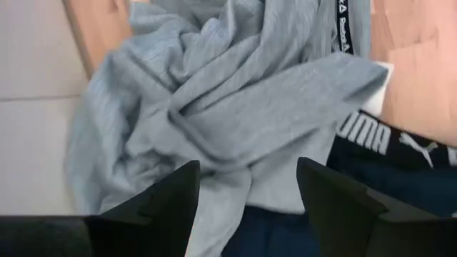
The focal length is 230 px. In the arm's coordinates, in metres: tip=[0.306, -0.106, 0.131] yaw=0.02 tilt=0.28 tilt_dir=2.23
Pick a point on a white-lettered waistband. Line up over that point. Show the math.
White-lettered waistband: pixel (400, 164)
Where the gripper would land: (260, 141)
Offset right in the picture ≈ 0.122 m
Offset up in the picture ≈ -0.022 m
Picture right, in the arm's axes = (cos(yaw), sin(yaw)) = (cos(0.02), sin(0.02)) = (1.000, 0.020)
Picture up, in the arm's axes = (-sin(yaw), cos(yaw)) = (-0.020, 1.000)
Move = offset right × picture right + offset up × picture up = 0.122 × (1.000, 0.020) + (-0.022) × (-0.020, 1.000) = (0.122, -0.020) m
New position = tip + move = (0.306, -0.106) + (0.122, -0.020) = (0.428, -0.126) m
Distance to move = √(0.122² + (-0.020)²) = 0.124 m
Already lined up (within 0.02 m)? 0.124 ≥ 0.02, so no
